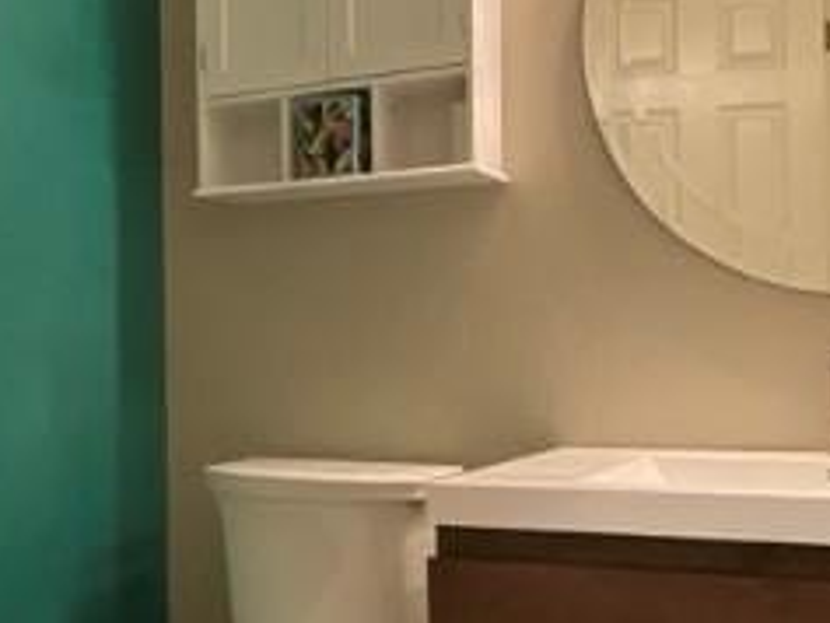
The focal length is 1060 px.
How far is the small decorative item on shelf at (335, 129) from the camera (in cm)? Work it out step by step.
Edges: (330, 90), (330, 182)
True size ≈ 16.3 cm
Size in pixels = 182 - 90 = 92 px
Distance = focal length × true size / size in pixels = 1060 × 16.3 / 92 = 187.8 cm
